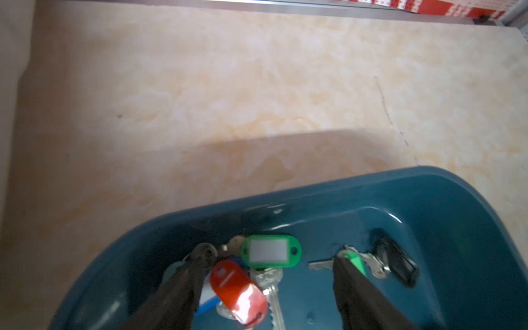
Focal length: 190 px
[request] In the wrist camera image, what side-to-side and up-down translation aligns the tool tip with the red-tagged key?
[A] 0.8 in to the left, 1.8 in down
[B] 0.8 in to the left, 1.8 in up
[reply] A
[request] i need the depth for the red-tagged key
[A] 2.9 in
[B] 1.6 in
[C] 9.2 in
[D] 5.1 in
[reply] D
